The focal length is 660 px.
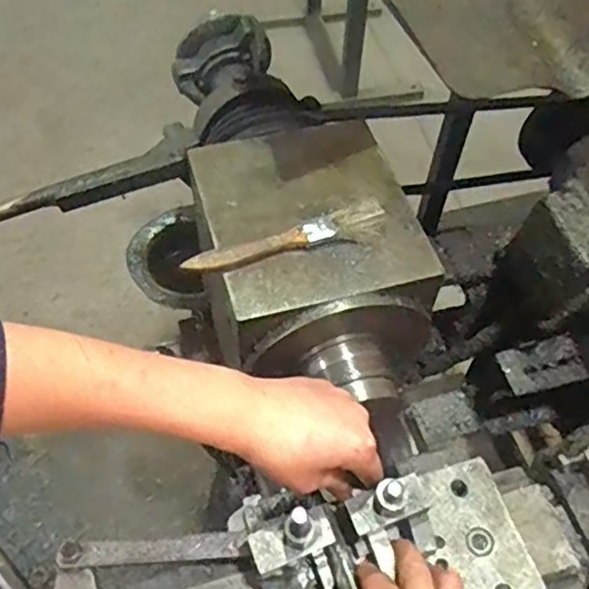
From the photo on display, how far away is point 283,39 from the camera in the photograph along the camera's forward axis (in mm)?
2364

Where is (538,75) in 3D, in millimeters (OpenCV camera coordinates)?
(225, -202, 608)

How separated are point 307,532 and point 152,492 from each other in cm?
109.2

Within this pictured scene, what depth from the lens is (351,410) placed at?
1.392 feet

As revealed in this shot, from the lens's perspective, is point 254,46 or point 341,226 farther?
point 254,46

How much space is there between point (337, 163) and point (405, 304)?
137mm

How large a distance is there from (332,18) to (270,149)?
2.044m

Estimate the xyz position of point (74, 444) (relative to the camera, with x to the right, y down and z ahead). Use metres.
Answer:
(-0.485, 0.330, 1.441)

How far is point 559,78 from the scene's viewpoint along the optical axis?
613 millimetres

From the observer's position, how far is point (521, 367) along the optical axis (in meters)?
0.679

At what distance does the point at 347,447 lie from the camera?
403 millimetres

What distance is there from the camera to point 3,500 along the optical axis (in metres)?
1.414

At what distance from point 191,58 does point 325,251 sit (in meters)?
0.337

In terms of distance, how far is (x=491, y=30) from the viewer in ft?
2.070

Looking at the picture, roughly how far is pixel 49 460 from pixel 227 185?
3.718 ft

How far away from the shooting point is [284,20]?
7.730ft

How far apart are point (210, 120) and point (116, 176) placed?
0.344 feet

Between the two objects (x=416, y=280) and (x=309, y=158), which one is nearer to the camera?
(x=416, y=280)

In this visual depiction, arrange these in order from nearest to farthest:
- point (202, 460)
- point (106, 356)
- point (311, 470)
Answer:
point (106, 356) < point (311, 470) < point (202, 460)

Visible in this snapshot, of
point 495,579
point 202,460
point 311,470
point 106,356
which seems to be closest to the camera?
point 106,356

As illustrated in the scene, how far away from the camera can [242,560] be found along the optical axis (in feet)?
1.529

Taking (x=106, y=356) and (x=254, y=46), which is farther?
(x=254, y=46)

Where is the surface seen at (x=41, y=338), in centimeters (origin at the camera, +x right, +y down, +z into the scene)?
(-13.2, 2.3, 34.3)
